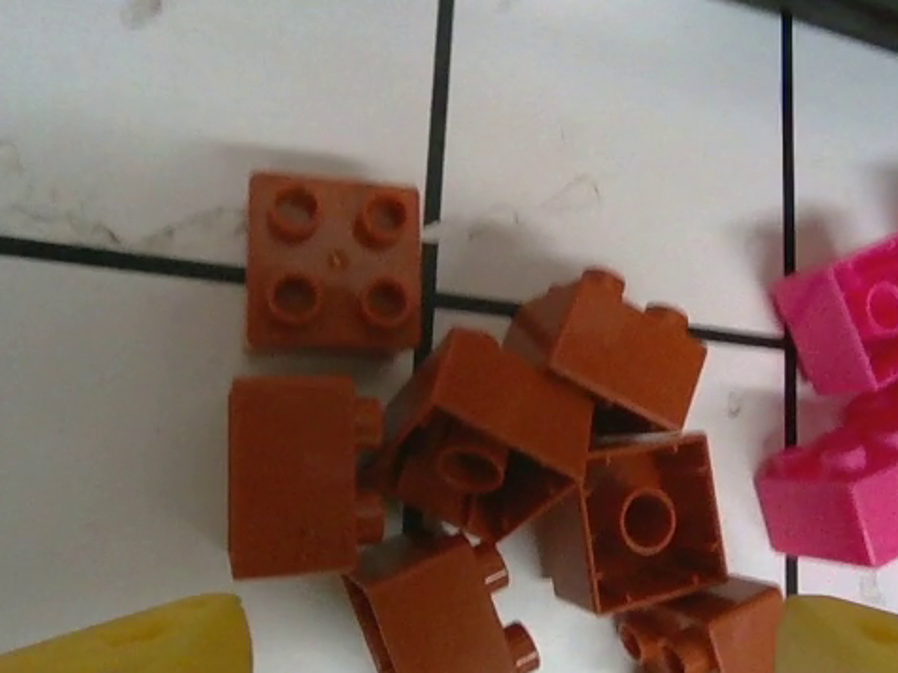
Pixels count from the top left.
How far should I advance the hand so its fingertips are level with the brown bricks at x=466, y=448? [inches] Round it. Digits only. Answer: 2
